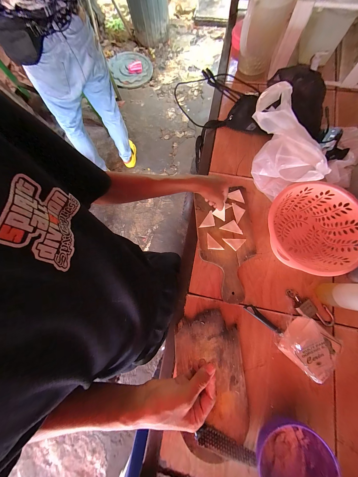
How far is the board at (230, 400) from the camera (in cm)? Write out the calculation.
Opposite edges: (205, 310), (218, 464)
Physical span: about 38.2 cm
Span in the image = sqrt((218 - 205)^2 + (464 - 310)^2) = 155 px
Focal length: about 170 px
Depth = focal length * physical span / span in the image = 170 * 38.2 / 155 = 41.9 cm
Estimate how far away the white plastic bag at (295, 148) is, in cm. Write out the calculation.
Opposite edges: (274, 84), (318, 180)
Physical span: about 28.6 cm
Span in the image = sqrt((318 - 274)^2 + (180 - 84)^2) = 106 px
Depth = focal length * physical span / span in the image = 170 * 28.6 / 106 = 45.9 cm
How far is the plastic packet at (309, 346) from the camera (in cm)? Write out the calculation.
Opposite edges: (287, 327), (334, 368)
Physical span: about 15.4 cm
Span in the image = sqrt((334 - 287)^2 + (368 - 327)^2) = 62 px
Depth = focal length * physical span / span in the image = 170 * 15.4 / 62 = 42.2 cm
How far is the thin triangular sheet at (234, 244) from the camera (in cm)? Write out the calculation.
Opposite edges: (222, 239), (246, 240)
Physical span: about 6.9 cm
Span in the image = sqrt((246 - 222)^2 + (240 - 239)^2) = 24 px
Depth = focal length * physical span / span in the image = 170 * 6.9 / 24 = 48.9 cm
